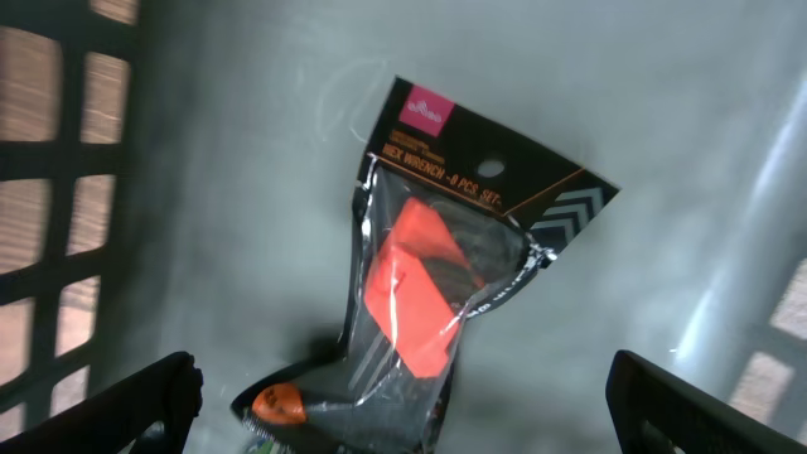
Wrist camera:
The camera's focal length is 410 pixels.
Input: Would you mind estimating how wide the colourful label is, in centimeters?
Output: 1.5
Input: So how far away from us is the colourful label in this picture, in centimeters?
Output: 13.1
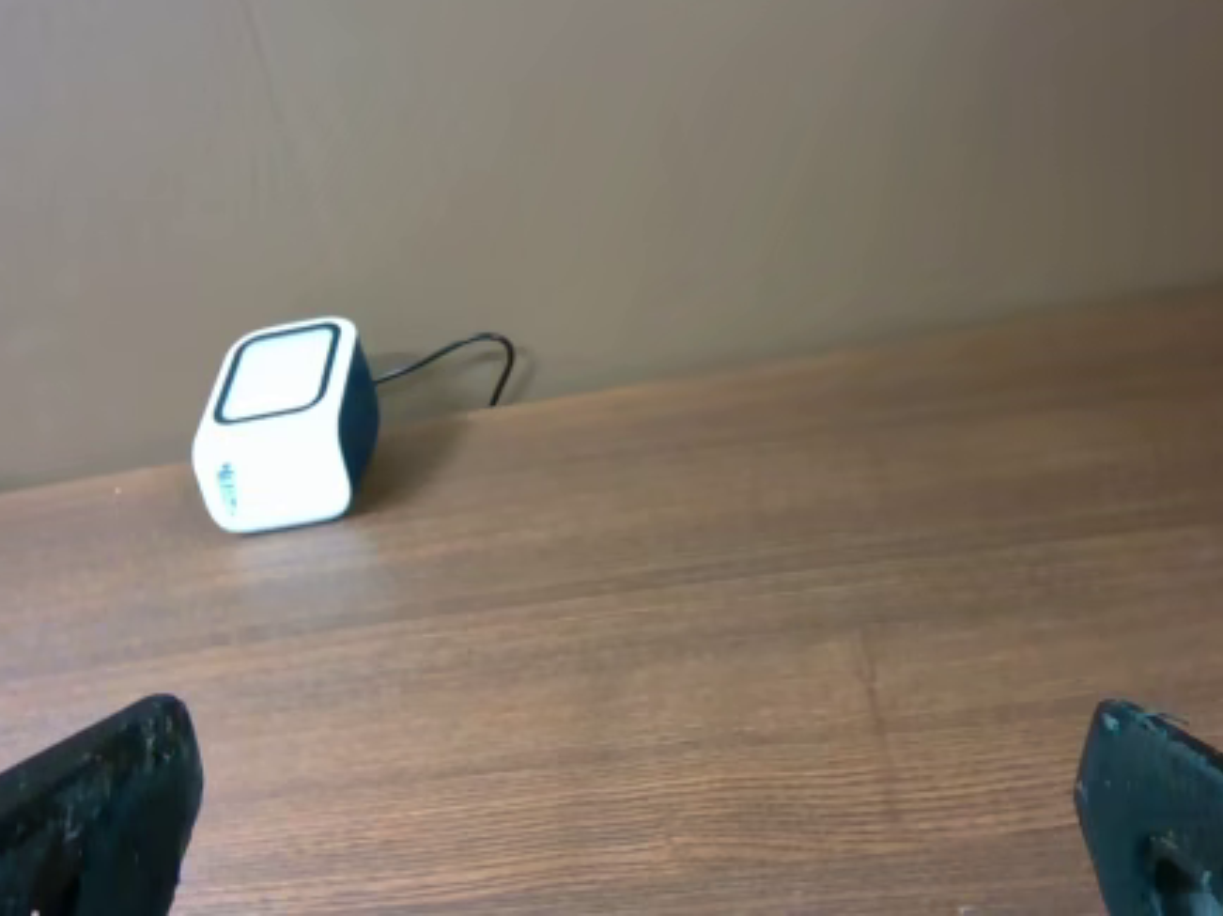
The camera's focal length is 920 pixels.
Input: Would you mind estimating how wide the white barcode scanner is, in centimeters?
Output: 10.5
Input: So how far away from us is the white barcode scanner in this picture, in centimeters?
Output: 52.2
